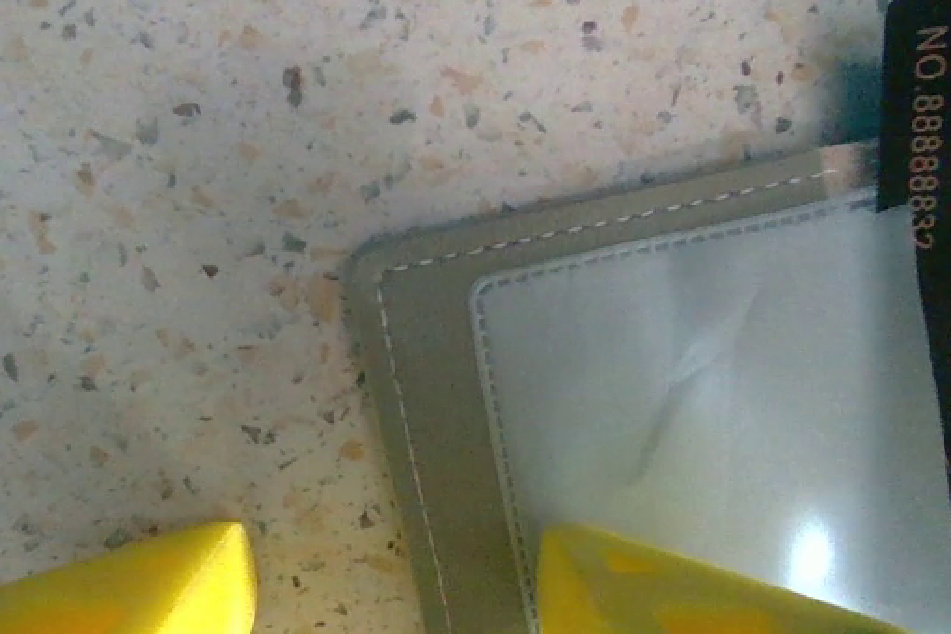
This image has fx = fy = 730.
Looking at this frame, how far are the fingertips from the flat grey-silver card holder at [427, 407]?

0.021 m.

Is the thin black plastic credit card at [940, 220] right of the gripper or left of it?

Right.

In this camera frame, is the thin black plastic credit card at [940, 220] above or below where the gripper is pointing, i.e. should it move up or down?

Up, as the camera sees it.

